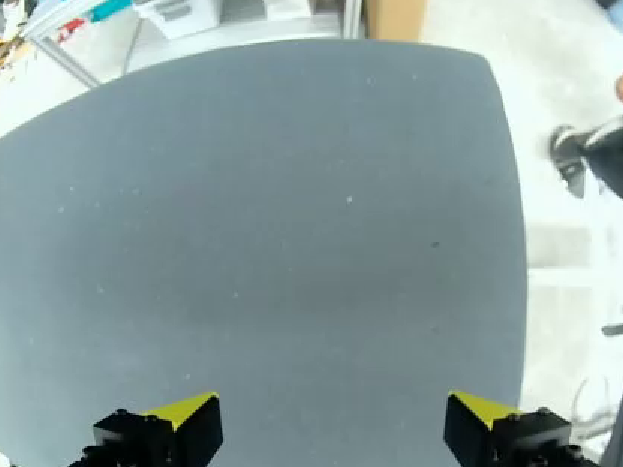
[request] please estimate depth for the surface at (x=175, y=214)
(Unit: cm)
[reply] 34.7
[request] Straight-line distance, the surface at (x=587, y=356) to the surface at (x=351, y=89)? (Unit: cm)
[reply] 153.8
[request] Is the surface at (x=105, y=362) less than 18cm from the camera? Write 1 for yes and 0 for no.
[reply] 0
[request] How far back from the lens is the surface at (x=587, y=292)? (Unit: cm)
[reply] 101.4
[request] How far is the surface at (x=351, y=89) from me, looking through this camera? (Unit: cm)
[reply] 35.5
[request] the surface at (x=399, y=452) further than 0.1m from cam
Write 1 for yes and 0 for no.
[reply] 1
